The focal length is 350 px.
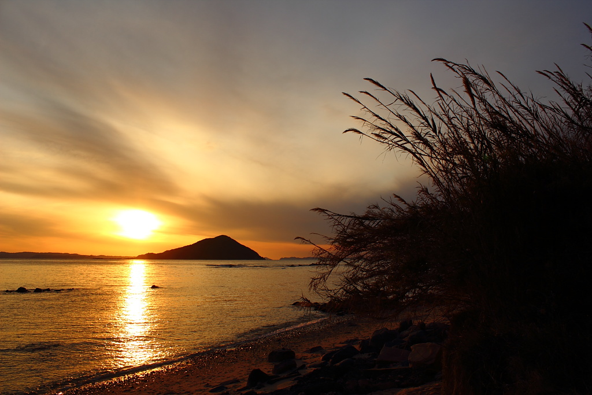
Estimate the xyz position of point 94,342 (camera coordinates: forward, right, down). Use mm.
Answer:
(17047, -9851, 7067)

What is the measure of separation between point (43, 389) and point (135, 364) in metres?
3.27

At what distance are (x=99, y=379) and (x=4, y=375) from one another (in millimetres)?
3337

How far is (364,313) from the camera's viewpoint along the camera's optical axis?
5.58 m

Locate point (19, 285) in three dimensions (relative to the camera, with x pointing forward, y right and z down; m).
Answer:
(49.47, -39.25, 12.47)

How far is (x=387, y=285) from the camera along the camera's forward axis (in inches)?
200

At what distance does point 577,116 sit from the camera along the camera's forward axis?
521 centimetres

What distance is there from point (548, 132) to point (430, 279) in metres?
2.68

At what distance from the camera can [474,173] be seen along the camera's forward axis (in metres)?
4.13

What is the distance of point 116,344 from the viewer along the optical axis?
1667cm

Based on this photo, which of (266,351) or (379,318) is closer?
(379,318)

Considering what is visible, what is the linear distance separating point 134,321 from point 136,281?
45384 millimetres

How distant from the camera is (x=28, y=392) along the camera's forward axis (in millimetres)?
10391

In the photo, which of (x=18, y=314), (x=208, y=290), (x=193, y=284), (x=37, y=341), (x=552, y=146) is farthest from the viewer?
(x=193, y=284)

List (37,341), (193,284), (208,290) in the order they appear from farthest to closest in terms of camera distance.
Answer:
(193,284) > (208,290) > (37,341)

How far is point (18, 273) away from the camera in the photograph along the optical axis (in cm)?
7475

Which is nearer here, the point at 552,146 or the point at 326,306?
the point at 552,146

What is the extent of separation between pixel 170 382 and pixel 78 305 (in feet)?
81.3

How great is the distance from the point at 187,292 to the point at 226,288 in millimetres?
5667

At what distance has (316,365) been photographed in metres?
10.8

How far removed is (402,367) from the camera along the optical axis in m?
8.05

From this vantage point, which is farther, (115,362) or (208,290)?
(208,290)

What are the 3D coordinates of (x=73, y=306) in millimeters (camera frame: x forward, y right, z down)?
(29562, -18849, 9265)
